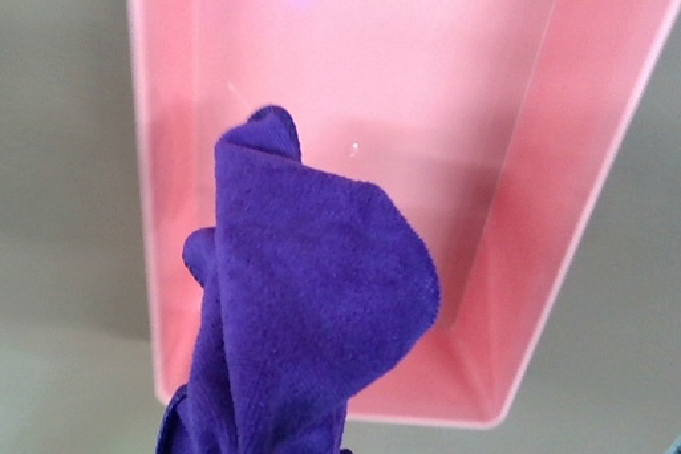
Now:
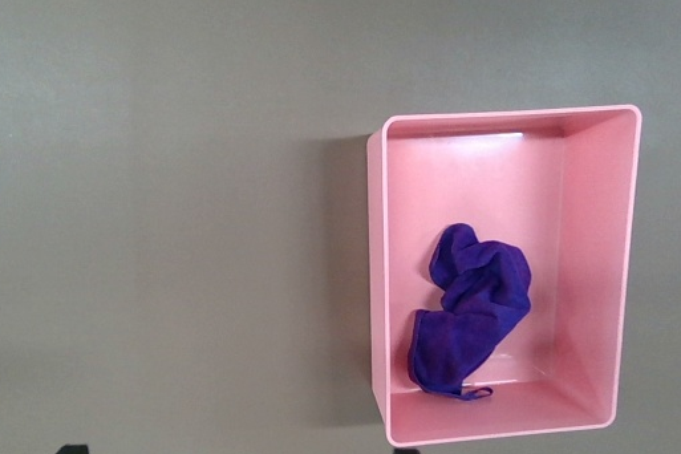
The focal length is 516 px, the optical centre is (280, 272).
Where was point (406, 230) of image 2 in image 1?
[257, 77]
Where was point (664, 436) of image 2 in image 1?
[584, 417]
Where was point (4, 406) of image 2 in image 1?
out of view
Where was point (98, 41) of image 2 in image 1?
out of view
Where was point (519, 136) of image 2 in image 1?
out of view
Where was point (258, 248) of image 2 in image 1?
[5, 72]
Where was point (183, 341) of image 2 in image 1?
out of view
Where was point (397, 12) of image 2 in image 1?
out of view
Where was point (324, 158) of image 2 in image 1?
out of view
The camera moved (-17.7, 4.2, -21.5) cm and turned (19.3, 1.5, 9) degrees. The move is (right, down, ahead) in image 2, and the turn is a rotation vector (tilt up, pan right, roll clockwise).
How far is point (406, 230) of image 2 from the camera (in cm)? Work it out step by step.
Match in image 1: (257, 77)
Lens distortion: small
Corrected for the turn = (257, 77) rotated by (-19.3, -1.5, -9) degrees = (230, 265)
Disparity in x = 230 - 406 = -176 px
Pixels from centre = 230 - 280 = -50 px
Depth = (focal length × move right - pixels from centre × move ahead) / disparity = (516 × (-17.7) - (-50) × (-21.5)) / (-176) = (-9133.2 - 1075) / (-176) = -10208.2 / (-176) = 58.0 cm
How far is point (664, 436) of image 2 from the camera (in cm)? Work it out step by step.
Match in image 1: (584, 417)
Lens distortion: small
Corrected for the turn = (584, 417) rotated by (-19.3, -1.5, -9) degrees = (647, 567)
Disparity in y = 567 - 436 = 131 px
Pixels from centre = 567 - 272 = 295 px
Depth = (focal length × move down - pixels from centre × move ahead) / disparity = (516 × 4.2 - 295 × (-21.5)) / 131 = (2167.2 - (-6342.5)) / 131 = 8509.7 / 131 = 65.0 cm
